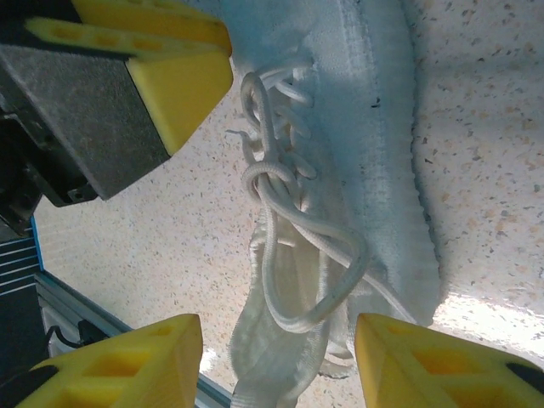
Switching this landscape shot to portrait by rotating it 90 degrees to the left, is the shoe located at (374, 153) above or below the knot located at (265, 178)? Above.
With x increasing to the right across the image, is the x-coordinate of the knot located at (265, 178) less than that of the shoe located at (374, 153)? Yes.
